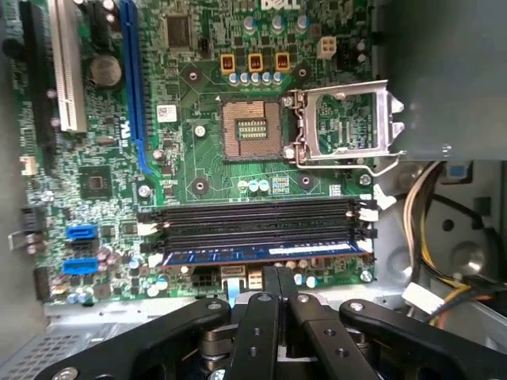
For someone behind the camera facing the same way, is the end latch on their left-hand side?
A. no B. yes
A.
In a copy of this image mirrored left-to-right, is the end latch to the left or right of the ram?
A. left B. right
A.
